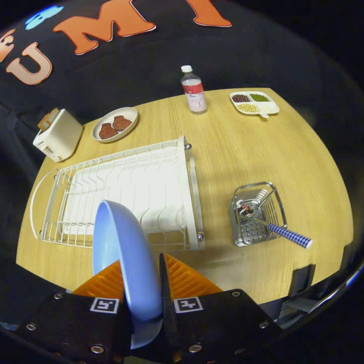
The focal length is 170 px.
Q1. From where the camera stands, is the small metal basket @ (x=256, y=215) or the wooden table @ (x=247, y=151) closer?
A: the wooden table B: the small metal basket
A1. B

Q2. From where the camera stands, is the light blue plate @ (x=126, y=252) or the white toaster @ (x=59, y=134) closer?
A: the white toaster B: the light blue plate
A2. B

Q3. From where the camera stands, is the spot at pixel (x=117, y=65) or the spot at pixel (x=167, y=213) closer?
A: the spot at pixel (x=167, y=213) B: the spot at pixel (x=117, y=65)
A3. A

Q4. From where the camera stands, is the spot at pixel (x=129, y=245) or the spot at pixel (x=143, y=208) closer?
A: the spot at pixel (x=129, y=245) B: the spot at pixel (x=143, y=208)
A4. A

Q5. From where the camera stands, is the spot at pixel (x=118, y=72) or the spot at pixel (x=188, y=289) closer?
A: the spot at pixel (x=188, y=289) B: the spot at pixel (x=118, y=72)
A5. A

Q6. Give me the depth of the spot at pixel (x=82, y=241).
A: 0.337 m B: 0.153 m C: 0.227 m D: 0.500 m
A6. A

